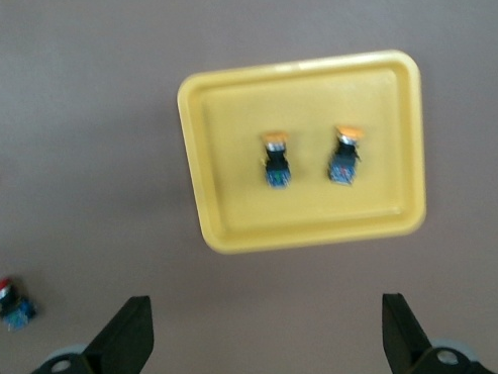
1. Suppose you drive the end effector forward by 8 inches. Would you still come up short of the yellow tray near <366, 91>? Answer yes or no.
yes
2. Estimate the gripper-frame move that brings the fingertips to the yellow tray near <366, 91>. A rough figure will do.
right 12 centimeters / up 11 centimeters / forward 41 centimeters
